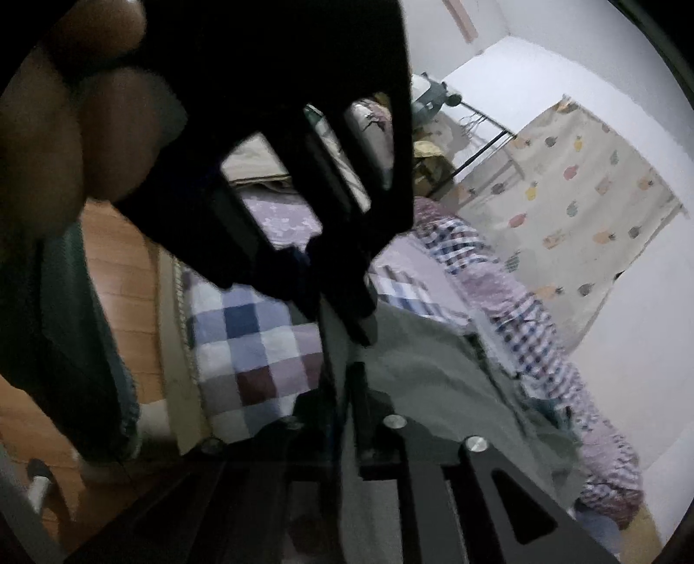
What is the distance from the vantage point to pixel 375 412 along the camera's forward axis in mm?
89

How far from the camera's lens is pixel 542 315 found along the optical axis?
88.7 centimetres

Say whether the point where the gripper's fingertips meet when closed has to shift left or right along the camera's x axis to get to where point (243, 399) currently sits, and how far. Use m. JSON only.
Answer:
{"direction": "left", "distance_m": 0.056}

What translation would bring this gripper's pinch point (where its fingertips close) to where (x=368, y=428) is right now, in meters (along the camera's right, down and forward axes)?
(0.007, 0.005, -0.050)

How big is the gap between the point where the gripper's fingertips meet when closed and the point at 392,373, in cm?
6.6

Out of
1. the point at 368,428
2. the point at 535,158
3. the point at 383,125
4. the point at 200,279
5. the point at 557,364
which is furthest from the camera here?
the point at 535,158

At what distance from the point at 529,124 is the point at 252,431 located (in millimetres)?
2141

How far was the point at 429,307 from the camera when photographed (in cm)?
32.3

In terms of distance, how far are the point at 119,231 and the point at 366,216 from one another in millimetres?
893

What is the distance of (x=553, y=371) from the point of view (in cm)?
71.1

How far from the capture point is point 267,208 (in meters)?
0.233

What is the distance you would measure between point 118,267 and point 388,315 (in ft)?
2.450

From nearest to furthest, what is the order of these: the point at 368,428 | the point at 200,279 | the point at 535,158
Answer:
the point at 368,428 < the point at 200,279 < the point at 535,158

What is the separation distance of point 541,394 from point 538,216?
1.107 metres

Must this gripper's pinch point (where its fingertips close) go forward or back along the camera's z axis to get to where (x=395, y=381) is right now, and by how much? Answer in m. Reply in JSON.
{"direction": "forward", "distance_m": 0.051}

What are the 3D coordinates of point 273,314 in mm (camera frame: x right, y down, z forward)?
(-48, 10, 179)

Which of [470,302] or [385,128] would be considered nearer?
[470,302]

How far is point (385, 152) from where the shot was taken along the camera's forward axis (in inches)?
45.68

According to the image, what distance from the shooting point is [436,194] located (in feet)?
4.885

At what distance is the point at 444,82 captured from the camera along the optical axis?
3.951 feet

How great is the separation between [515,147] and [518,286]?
1.122m

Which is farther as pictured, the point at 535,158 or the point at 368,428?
the point at 535,158

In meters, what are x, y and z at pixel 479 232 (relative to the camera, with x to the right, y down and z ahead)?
(0.810, -0.403, 1.394)

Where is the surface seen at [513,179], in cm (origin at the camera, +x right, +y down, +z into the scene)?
(106.5, -75.5, 128.6)

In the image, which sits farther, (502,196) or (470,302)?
(502,196)

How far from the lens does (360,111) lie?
3.312 feet

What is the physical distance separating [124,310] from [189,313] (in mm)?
563
